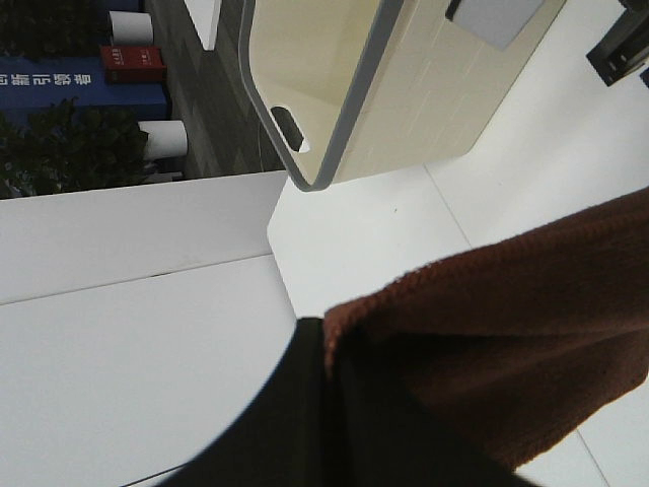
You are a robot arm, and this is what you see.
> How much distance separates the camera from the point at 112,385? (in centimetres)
97.2 centimetres.
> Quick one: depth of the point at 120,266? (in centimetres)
115.2 centimetres.
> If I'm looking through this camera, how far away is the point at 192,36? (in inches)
158.8 inches.
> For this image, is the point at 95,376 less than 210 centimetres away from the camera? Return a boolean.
True
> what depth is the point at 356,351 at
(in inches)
3.8 inches.
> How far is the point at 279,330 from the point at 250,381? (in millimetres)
137 millimetres.
